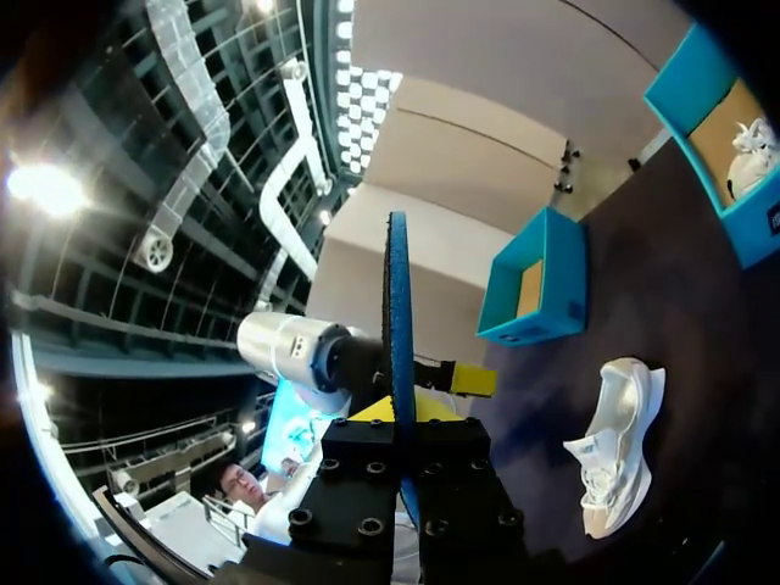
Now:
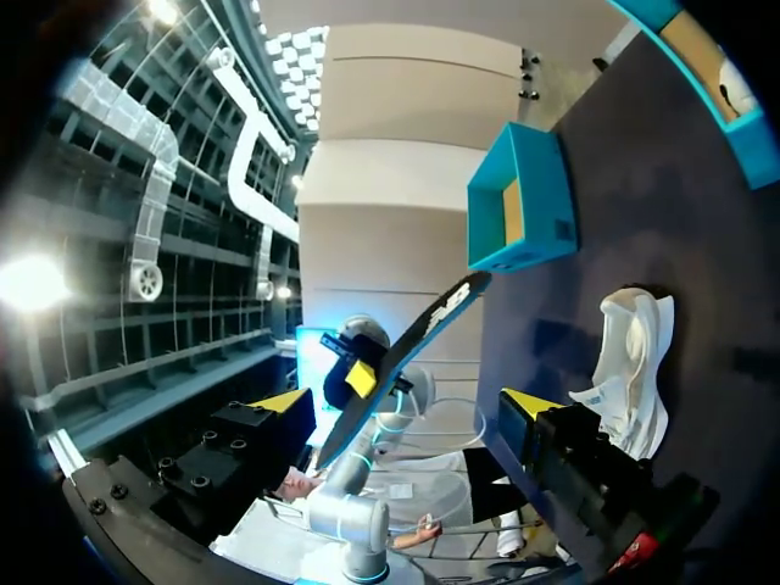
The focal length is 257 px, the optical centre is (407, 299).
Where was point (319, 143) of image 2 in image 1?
[362, 185]
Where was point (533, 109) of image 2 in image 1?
[564, 201]
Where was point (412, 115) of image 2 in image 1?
[452, 184]
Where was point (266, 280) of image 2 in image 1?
[266, 300]
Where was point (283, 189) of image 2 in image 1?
[309, 219]
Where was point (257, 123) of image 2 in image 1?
[306, 147]
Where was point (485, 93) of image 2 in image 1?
[523, 178]
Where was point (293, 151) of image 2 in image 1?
[329, 186]
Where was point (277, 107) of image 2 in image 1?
[328, 138]
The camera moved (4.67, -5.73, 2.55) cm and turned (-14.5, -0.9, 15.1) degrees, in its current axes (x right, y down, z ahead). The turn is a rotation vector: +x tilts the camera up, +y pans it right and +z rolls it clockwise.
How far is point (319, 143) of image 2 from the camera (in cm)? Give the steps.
Same point in image 1: (362, 185)
Lens distortion: too large to triangulate
Depth ≈ 184.9 cm
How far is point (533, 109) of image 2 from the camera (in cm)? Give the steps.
Same point in image 1: (564, 201)
Lens distortion: too large to triangulate
Depth ≈ 162.6 cm
